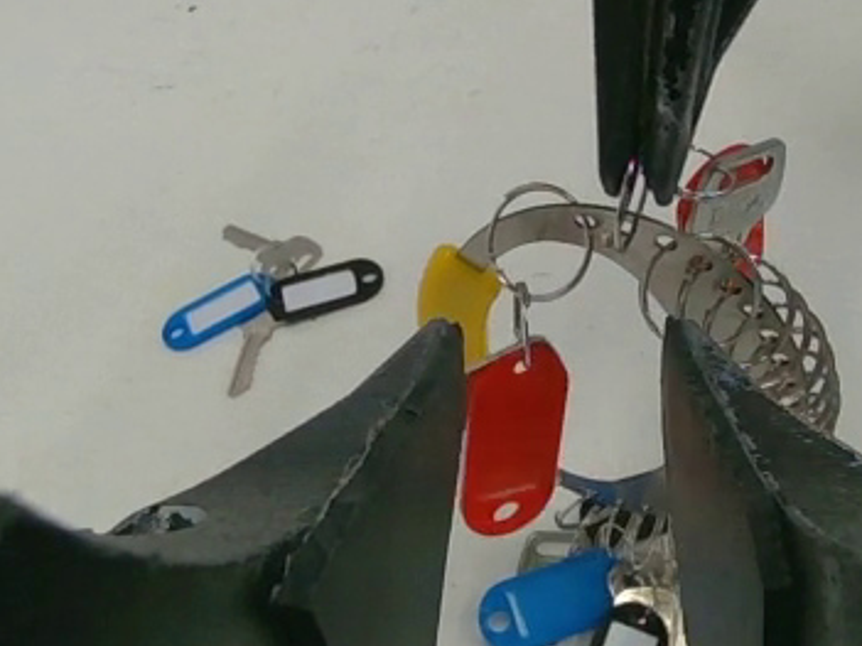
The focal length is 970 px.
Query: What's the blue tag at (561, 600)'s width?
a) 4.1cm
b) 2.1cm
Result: b)
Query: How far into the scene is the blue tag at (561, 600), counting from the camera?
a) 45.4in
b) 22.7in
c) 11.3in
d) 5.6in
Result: c)
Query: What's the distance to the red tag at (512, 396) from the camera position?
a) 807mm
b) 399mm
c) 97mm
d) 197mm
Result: d)
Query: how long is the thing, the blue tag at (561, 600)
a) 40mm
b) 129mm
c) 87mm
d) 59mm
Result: a)
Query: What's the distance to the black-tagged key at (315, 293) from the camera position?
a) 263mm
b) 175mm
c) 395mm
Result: c)
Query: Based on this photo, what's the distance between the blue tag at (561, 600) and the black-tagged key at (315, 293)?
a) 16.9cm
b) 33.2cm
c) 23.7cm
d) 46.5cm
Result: a)
